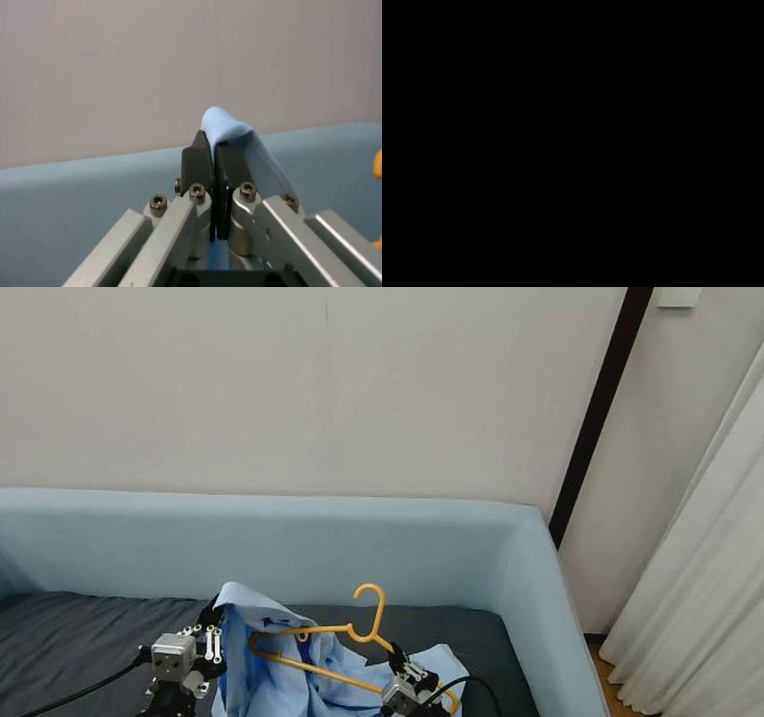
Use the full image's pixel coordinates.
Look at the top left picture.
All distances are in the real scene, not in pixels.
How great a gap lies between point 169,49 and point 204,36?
14.2 centimetres

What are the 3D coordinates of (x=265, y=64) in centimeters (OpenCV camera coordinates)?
(29.8, -23.4, 75.2)

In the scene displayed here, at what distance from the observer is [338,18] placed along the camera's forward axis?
708mm

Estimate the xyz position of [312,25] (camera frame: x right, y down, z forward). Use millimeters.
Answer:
(463, -331, 717)

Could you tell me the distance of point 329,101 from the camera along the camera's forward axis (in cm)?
76.3

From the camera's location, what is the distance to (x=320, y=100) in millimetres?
764

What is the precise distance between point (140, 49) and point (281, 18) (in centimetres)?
53.4

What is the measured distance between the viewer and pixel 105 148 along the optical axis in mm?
771

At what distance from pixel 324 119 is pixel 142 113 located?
729 mm

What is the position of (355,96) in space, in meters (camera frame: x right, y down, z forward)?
(0.657, -0.142, 0.754)

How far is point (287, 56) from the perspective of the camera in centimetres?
74.2

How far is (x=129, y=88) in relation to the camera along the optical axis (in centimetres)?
73.7

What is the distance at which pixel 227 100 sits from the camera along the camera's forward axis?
0.781 meters

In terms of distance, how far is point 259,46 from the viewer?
742 mm

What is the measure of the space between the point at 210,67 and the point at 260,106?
234 millimetres

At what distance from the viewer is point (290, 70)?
75.1cm

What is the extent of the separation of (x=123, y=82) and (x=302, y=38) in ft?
2.279

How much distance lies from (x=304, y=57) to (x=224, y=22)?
323 mm
